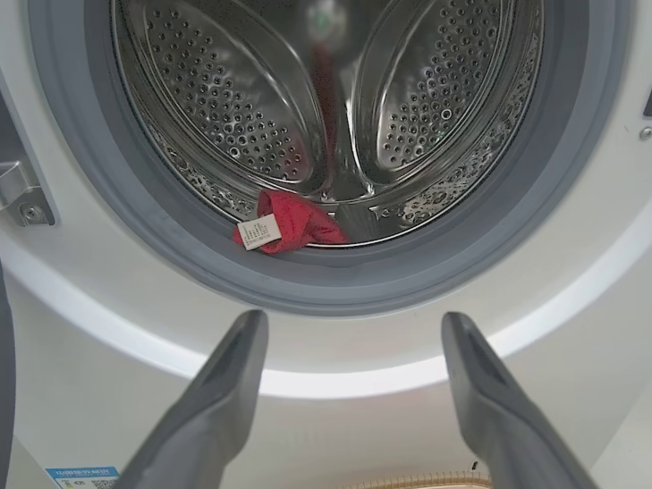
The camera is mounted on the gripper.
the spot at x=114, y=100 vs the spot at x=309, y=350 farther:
The spot at x=309, y=350
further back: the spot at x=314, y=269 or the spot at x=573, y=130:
The spot at x=314, y=269
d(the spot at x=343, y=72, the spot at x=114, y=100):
37.4 centimeters
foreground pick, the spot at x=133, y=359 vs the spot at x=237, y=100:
The spot at x=133, y=359
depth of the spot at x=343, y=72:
57.1 centimeters
